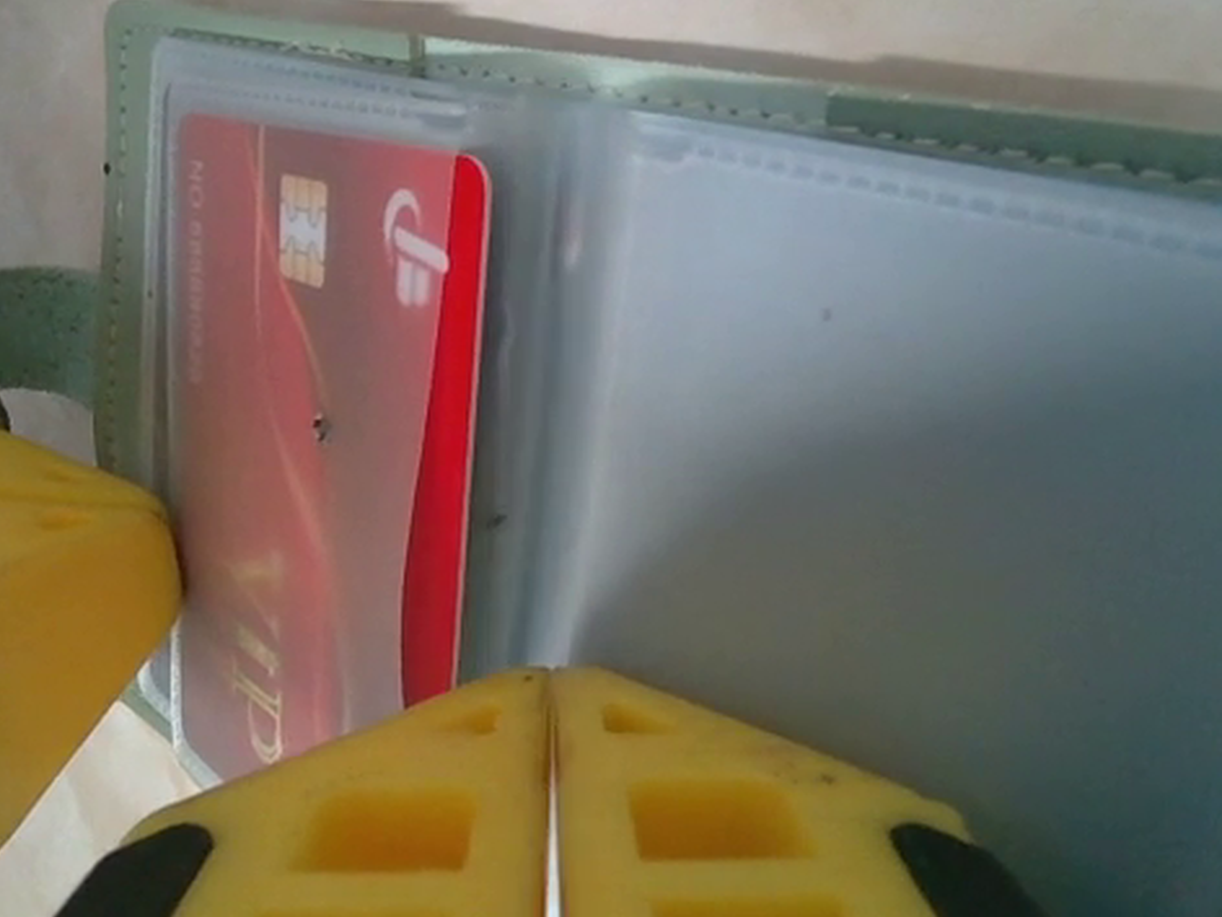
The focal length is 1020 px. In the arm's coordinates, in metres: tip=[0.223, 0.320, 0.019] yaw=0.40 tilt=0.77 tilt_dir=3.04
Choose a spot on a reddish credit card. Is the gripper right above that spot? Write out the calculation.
Reddish credit card: pixel (327, 257)
Going straight down, the gripper lands at: (595, 694)
Gap right in the picture ≈ -0.034 m
Gap up in the picture ≈ 0.042 m
Picture right, in the arm's axes = (cos(yaw), sin(yaw)) = (cos(0.40), sin(0.40)) = (0.921, 0.389)
Picture up, in the arm's axes = (-sin(yaw), cos(yaw)) = (-0.389, 0.921)
Move = gap right × picture right + gap up × picture up = -0.034 × (0.921, 0.389) + 0.042 × (-0.389, 0.921) = (-0.048, 0.025) m
Goal = tip + move = (0.223, 0.320) + (-0.048, 0.025) = (0.175, 0.345) m
Distance to move = √((-0.048)² + 0.025²) = 0.054 m
Lined up (within 0.02 m)? 0.054 ≥ 0.02, so no
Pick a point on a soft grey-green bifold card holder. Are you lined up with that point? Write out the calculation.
Soft grey-green bifold card holder: pixel (930, 436)
Going straight down, the gripper lands at: (595, 694)
Gap right in the picture ≈ 0.031 m
Gap up in the picture ≈ 0.029 m
Picture right, in the arm's axes = (cos(yaw), sin(yaw)) = (cos(0.40), sin(0.40)) = (0.921, 0.389)
Picture up, in the arm's axes = (-sin(yaw), cos(yaw)) = (-0.389, 0.921)
Move = gap right × picture right + gap up × picture up = 0.031 × (0.921, 0.389) + 0.029 × (-0.389, 0.921) = (0.017, 0.039) m
Goal = tip + move = (0.223, 0.320) + (0.017, 0.039) = (0.240, 0.359) m
Distance to move = √(0.017² + 0.039²) = 0.043 m
Lined up (within 0.02 m)? 0.043 ≥ 0.02, so no
